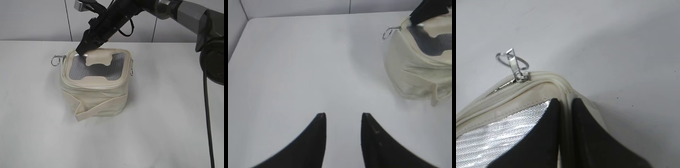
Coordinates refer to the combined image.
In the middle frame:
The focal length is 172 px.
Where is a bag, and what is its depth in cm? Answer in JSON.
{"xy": [417, 69], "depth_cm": 35.6}
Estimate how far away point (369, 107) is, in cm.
40.5
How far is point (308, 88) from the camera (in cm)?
43.9
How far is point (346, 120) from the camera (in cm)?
38.5
